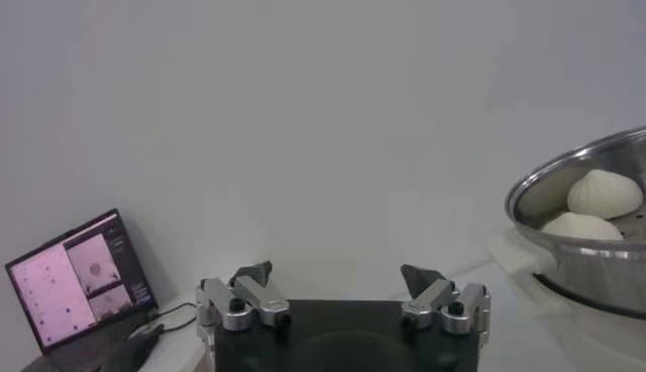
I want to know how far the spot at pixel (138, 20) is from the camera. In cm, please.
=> Approximately 69.2 centimeters.
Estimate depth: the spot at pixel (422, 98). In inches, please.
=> Approximately 25.7 inches.
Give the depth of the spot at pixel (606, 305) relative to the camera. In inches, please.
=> Approximately 11.8 inches.
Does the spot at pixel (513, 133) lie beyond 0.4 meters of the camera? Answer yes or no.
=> Yes.
